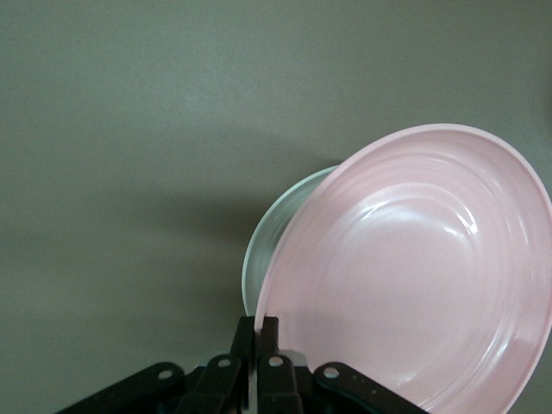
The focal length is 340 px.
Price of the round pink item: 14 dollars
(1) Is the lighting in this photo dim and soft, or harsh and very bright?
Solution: Dim and soft
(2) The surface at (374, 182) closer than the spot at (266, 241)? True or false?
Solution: true
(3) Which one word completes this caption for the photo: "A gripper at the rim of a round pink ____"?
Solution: Plate
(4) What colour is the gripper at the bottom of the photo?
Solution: Black
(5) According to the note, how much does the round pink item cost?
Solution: 14 dollars
